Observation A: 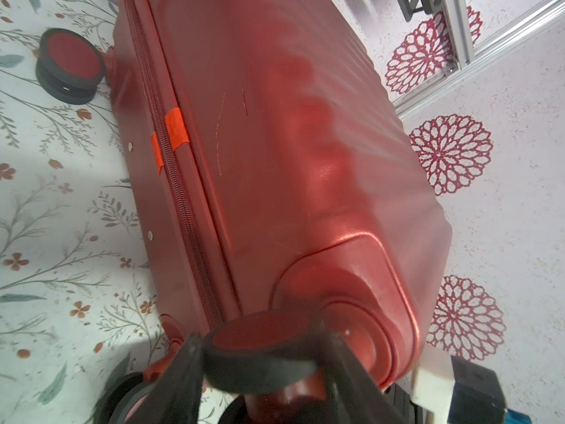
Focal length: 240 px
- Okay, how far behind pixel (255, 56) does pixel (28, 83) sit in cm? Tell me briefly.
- Around 9.4 centimetres, I think.
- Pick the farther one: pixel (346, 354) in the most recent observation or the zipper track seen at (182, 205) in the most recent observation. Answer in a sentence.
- The zipper track seen at (182, 205) in the most recent observation is deeper.
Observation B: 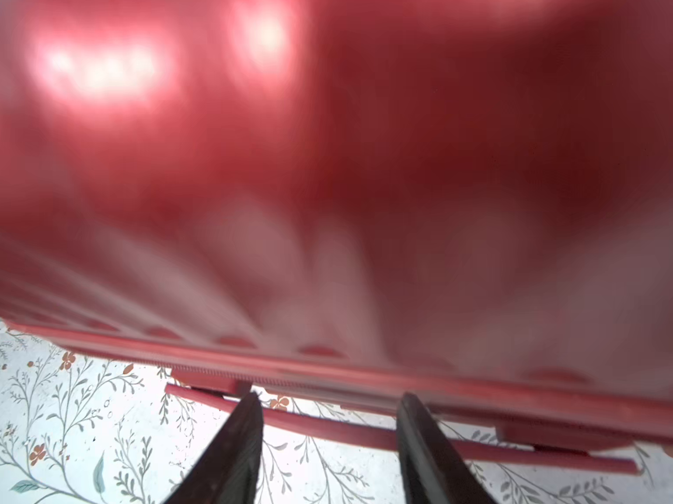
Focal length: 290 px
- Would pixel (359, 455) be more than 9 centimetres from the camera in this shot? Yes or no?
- Yes
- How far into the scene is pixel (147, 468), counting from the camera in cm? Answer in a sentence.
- It's roughly 23.8 centimetres from the lens.
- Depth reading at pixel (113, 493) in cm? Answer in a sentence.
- That's 23.5 centimetres.
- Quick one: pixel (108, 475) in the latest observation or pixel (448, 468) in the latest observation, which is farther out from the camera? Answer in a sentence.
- My answer is pixel (108, 475) in the latest observation.
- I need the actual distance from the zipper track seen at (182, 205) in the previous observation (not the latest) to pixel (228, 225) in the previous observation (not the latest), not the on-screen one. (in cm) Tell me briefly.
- Looks like 4.4 centimetres.
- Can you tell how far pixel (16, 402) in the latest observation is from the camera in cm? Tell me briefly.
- 29.3 centimetres or so.
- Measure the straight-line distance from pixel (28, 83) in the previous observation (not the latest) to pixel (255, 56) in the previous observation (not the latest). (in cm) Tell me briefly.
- Just about 27.3 centimetres.
